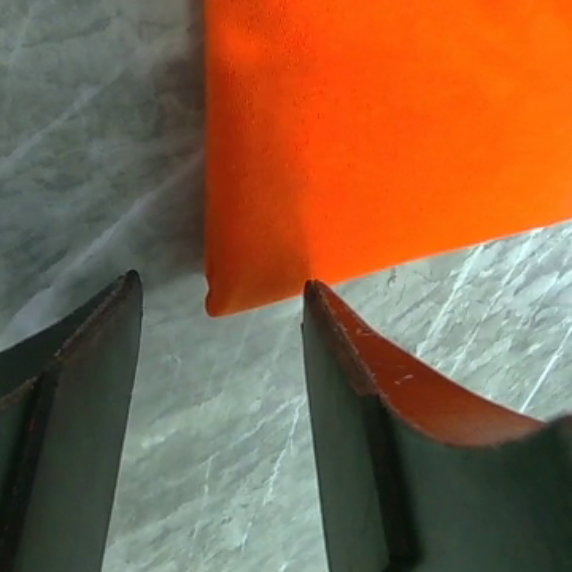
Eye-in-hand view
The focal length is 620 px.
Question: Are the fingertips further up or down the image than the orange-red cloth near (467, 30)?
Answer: In the image, the fingertips appear further down.

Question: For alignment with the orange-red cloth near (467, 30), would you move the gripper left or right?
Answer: Pretty sure it's right.

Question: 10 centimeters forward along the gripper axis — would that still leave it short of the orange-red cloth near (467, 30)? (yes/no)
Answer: No.

